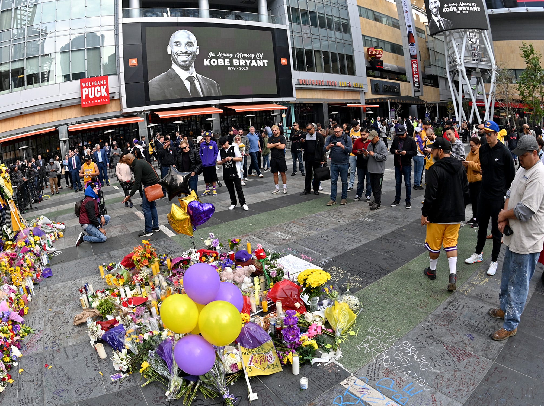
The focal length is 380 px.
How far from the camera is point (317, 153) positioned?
10412 mm

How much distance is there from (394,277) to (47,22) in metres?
33.0

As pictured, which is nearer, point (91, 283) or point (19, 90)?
point (91, 283)

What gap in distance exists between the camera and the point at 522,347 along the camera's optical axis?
4174 mm

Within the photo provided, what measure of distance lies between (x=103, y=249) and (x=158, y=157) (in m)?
5.70

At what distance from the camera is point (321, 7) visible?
39.7m

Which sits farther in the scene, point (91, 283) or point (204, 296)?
point (91, 283)

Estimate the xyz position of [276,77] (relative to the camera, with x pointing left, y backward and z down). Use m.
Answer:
(-0.37, -35.52, -11.74)

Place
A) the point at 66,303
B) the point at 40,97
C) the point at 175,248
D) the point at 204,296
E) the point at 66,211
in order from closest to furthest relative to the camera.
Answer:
1. the point at 204,296
2. the point at 66,303
3. the point at 175,248
4. the point at 66,211
5. the point at 40,97

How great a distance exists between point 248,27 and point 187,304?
34193mm

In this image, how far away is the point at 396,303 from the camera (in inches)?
202

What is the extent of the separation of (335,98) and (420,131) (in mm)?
30903

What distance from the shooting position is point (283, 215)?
9440mm

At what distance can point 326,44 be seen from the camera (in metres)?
40.2

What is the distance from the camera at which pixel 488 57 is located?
4188 cm

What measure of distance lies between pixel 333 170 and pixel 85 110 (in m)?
25.8

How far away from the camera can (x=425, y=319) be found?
474 centimetres

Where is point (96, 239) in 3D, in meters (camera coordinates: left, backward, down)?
(4.16, -8.64, 0.87)

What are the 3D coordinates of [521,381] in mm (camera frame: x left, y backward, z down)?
(-2347, -3693, 1695)

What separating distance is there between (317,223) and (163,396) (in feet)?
18.2

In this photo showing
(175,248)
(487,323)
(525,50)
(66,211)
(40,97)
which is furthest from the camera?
(525,50)

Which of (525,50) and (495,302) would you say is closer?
(495,302)

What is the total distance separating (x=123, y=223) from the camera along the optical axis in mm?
10312
